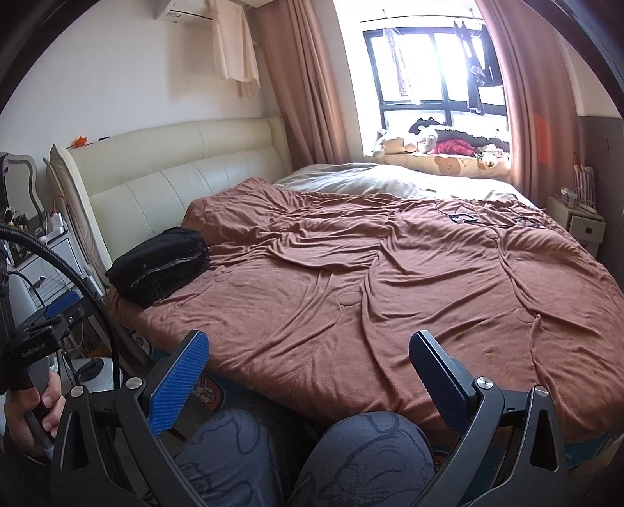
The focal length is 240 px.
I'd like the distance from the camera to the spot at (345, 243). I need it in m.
0.629m
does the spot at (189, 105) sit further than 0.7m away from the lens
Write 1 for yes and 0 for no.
1
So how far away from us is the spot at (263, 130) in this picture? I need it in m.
1.400m
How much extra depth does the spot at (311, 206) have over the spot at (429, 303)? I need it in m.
0.581m
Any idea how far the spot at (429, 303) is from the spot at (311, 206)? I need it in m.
0.684m
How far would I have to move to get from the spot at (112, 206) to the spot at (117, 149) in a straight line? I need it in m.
0.254m
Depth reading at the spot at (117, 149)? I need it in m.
0.668m
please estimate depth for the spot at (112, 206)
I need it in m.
0.666m
